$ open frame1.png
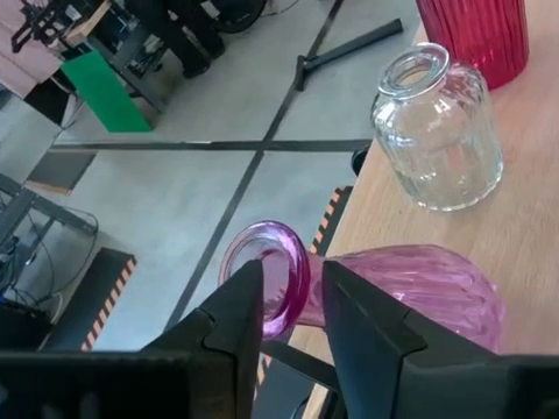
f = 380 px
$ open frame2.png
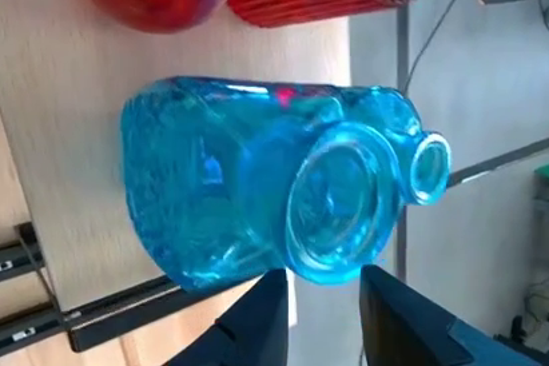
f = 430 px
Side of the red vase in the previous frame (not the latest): right.
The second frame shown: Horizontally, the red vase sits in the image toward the left.
